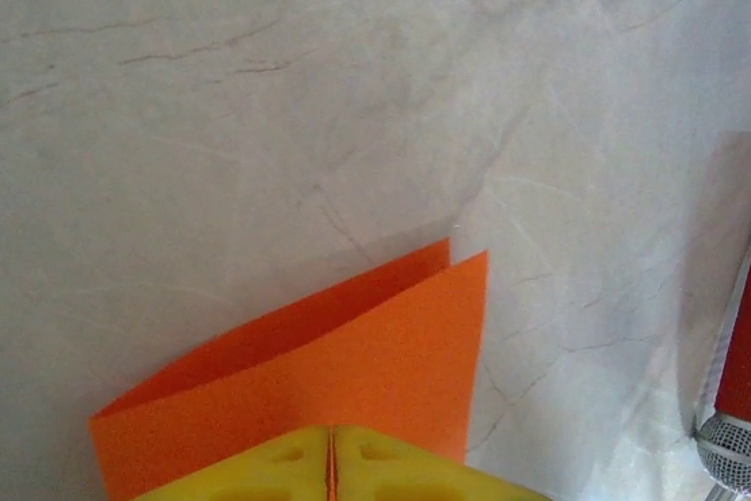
What advance is still needed to bring the fingertips level with the sheet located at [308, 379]? Use inches. -> 0.8 in.
What lateral offset do the fingertips have to make up to be aligned with the sheet? Use inches. -> Left 0.2 in.
